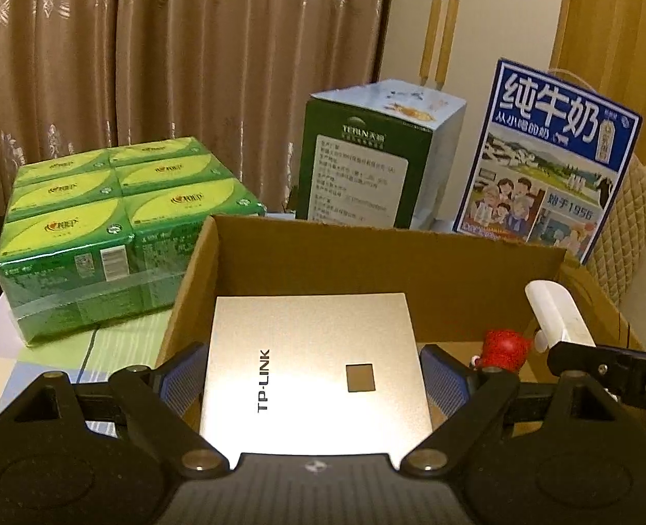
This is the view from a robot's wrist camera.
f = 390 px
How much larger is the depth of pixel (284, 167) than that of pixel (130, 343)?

around 101.3 cm

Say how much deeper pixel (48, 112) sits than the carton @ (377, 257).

around 71.5 cm

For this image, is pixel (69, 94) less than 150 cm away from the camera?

yes

